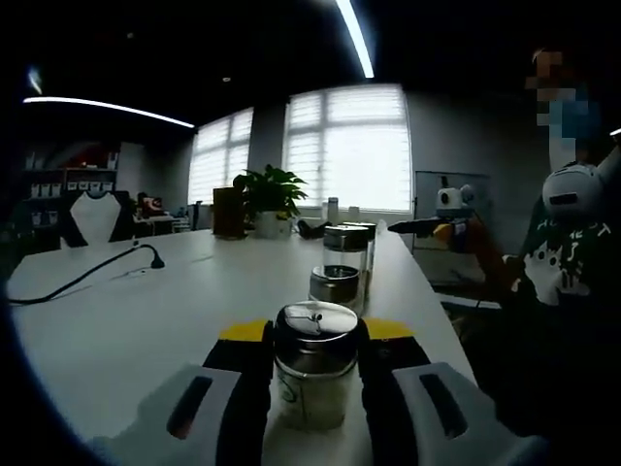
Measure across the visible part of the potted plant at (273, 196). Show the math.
True size ~ 33.6 cm
Endpoints: (264, 173), (288, 234)
Size in pixels = sqrt((288 - 264)**2 + (234 - 173)**2) = 66 px
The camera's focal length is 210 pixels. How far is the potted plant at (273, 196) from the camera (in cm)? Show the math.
Distance from the camera = focal length * true size / size in pixels = 210 * 33.6 / 66 = 106.9 cm
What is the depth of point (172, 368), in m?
0.12
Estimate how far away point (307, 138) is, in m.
2.69
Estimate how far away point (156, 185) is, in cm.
394.1
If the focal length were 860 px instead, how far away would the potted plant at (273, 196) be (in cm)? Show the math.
Distance from the camera = focal length * true size / size in pixels = 860 * 33.6 / 66 = 437.8 cm
